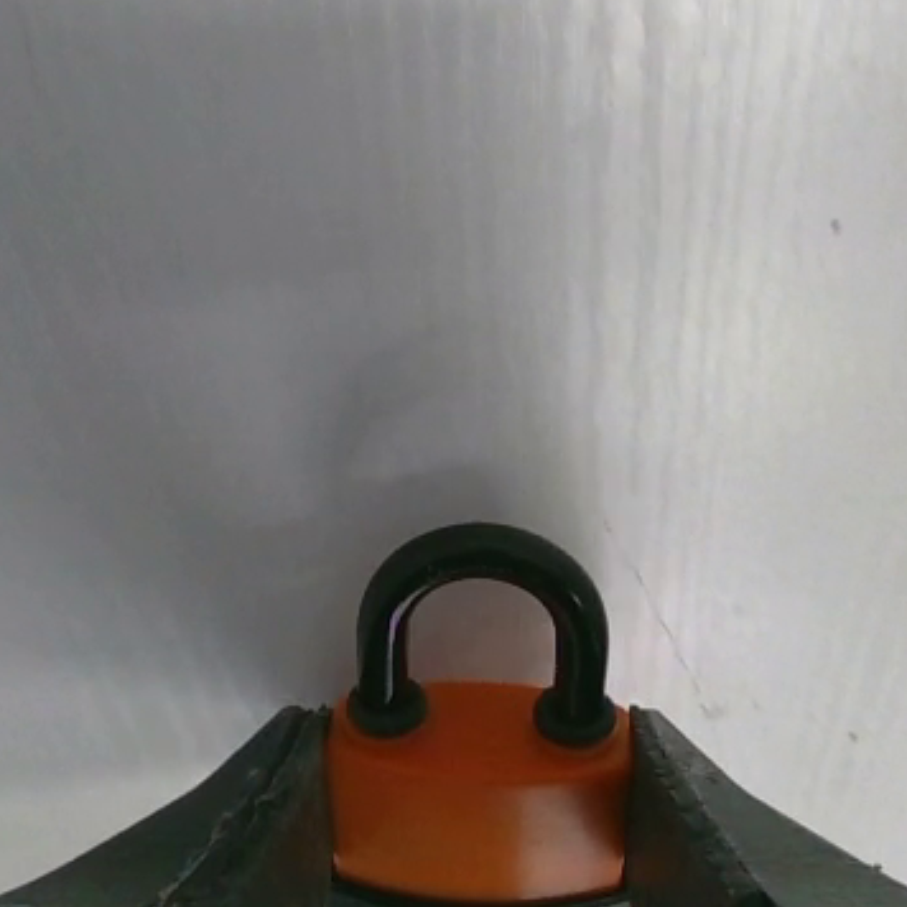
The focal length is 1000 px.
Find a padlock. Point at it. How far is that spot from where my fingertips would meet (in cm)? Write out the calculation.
Where the fingertips would meet: pixel (483, 727), depth ≈ 14.9 cm
Padlock: pixel (477, 793), depth ≈ 12.3 cm
Forward = object depth - fingertip depth = 12.3 - 14.9 = -2.6 cm
Right of the fingertips ≈ -0.1 cm
Down from the fingertips ≈ 0.5 cm
Total distance = √(forward² + right² + down²) = √((-2.6)² + (-0.1)² + 0.5²) = 2.6 cm
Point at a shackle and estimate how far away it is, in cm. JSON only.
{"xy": [574, 712], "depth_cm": 12.8}
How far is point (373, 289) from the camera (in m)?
0.114
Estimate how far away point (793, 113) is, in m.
0.109
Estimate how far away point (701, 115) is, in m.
0.107
